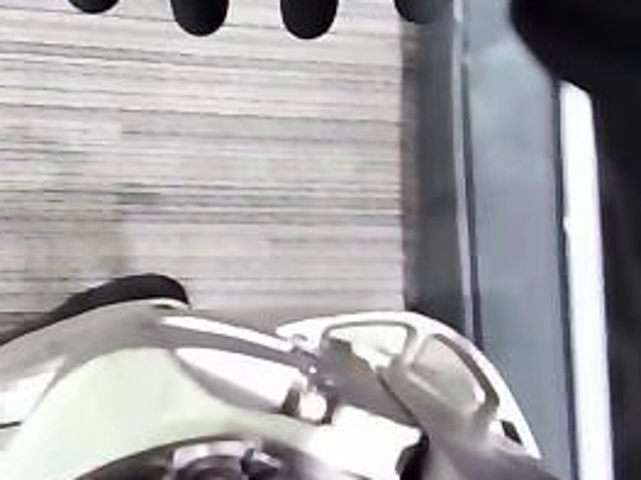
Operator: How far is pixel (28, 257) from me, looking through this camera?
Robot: 59 cm
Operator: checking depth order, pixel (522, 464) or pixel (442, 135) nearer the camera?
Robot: Pixel (522, 464)
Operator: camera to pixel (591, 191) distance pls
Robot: 57 cm
